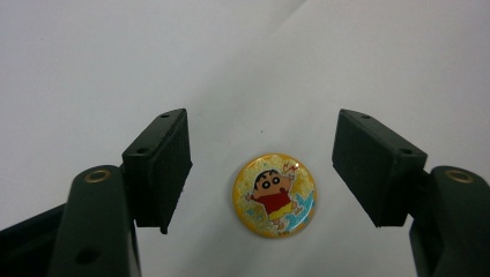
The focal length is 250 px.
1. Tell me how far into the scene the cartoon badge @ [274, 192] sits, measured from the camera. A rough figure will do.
13 cm.
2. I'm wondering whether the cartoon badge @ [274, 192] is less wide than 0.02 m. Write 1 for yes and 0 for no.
0
